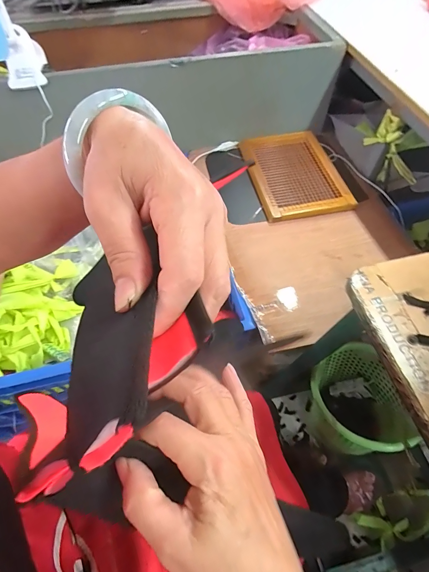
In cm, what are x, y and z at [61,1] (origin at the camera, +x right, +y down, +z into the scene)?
(-47.1, -88.0, 93.7)

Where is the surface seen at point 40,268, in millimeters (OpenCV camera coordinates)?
(-430, -44, 747)

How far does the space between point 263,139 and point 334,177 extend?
0.247m

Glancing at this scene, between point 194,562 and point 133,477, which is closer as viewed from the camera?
point 194,562

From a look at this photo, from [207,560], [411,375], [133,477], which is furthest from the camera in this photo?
[411,375]

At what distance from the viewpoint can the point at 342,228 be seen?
771 mm

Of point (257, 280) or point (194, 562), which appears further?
point (257, 280)

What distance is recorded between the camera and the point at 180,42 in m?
1.028

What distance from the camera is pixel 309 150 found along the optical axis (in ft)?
2.932

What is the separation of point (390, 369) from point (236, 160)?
74.5cm

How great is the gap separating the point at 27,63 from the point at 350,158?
0.879 m

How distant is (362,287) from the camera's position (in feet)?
1.317

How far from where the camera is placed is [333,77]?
0.852 metres

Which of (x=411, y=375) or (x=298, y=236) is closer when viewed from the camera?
(x=411, y=375)

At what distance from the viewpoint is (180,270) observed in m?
0.131

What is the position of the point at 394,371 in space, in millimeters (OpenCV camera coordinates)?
(208, 99, 350)

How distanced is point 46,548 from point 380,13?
1594 mm

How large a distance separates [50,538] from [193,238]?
26.5 centimetres

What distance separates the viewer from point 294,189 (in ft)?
2.681

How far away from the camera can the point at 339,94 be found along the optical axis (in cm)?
129.6

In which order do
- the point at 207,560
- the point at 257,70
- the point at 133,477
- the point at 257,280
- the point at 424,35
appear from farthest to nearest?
the point at 424,35
the point at 257,70
the point at 257,280
the point at 133,477
the point at 207,560

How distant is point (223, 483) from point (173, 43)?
1278mm

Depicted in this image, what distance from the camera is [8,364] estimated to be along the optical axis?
0.675 metres
